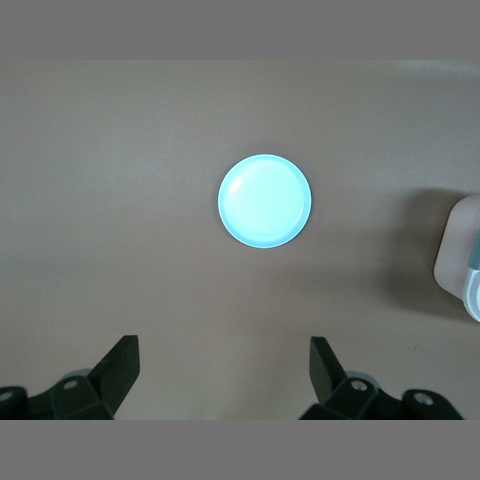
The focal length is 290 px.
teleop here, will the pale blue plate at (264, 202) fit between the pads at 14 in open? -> yes
